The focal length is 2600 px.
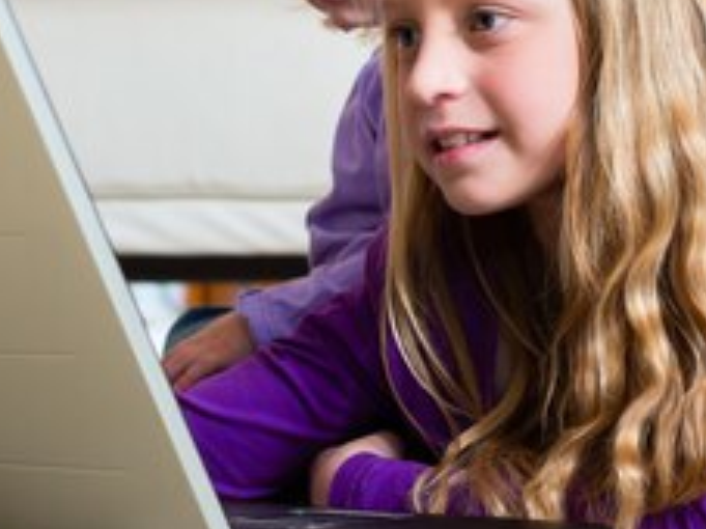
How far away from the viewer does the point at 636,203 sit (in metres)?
1.33

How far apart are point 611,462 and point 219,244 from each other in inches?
49.7

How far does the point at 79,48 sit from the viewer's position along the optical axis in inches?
100

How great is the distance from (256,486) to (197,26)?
108 cm

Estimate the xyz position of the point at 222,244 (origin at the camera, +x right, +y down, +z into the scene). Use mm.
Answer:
(-128, -20, 2553)

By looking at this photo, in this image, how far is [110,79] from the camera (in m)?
2.54

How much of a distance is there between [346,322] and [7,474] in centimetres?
48

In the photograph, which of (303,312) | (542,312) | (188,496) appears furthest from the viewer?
(303,312)

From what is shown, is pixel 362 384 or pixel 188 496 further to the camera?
pixel 362 384

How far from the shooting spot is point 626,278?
4.36ft

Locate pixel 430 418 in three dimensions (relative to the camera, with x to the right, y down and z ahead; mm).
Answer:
(44, 88, 1489)

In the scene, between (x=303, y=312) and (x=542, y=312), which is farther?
(x=303, y=312)

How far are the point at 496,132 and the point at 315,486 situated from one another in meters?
0.25

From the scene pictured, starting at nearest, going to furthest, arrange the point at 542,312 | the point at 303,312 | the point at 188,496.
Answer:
the point at 188,496, the point at 542,312, the point at 303,312

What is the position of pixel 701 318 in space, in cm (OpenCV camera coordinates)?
(18, 3, 132)

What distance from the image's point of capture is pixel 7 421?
41.0 inches

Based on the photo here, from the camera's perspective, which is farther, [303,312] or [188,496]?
[303,312]

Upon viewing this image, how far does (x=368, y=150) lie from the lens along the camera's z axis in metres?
1.84

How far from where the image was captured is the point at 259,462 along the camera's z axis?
4.95 ft

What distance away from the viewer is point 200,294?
434 cm

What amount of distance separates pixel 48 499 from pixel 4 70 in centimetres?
23

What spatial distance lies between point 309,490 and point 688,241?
320mm

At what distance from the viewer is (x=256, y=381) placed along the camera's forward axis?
1.52 metres
